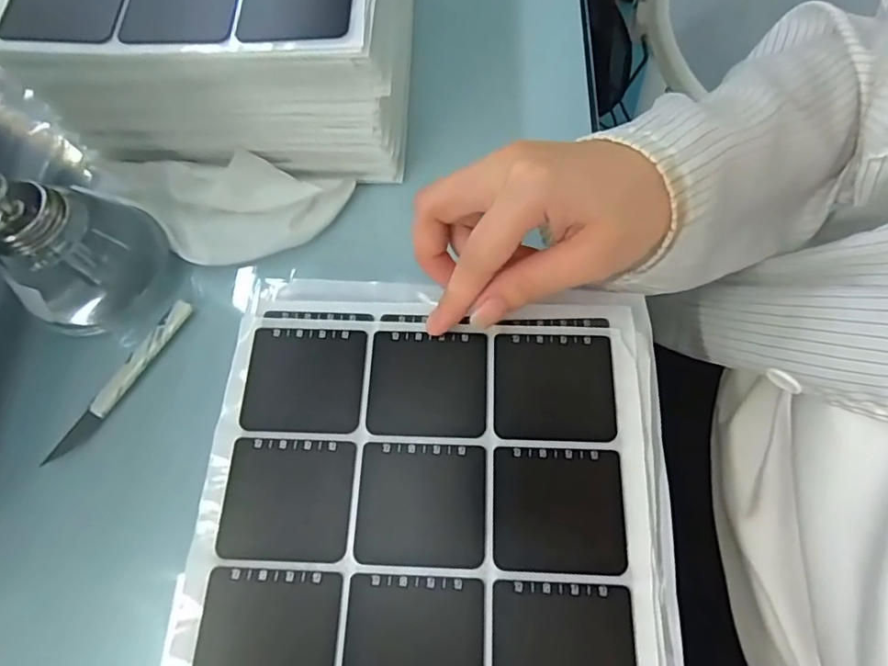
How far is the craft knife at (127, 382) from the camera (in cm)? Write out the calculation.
Edge pixels: (187, 301), (55, 461)
Real size across the view ≈ 11.9 cm
Apparent size = √((187 - 55)² + (461 - 301)²) = 207 px
Focal length ≈ 560 px
Depth = focal length × real size / apparent size = 560 × 11.9 / 207 = 32.2 cm
